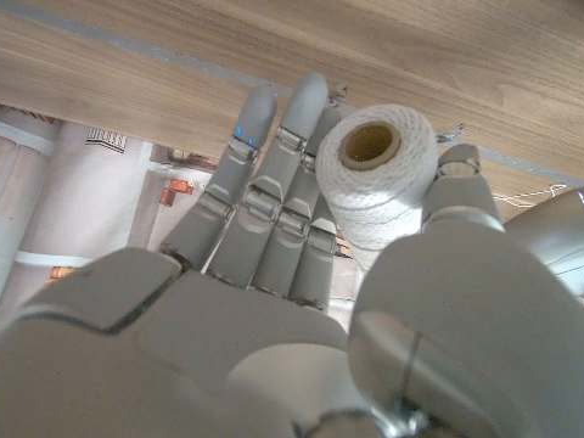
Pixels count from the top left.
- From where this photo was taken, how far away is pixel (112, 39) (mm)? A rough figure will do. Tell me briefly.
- 297 millimetres.
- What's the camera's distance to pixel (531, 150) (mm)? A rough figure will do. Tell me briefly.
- Pixel (531, 150) sits about 382 millimetres away.
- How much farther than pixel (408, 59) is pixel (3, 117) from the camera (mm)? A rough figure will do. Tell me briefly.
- Looks like 217 millimetres.
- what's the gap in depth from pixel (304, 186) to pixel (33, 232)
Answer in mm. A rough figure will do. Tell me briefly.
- Pixel (33, 232) is farther by 351 millimetres.
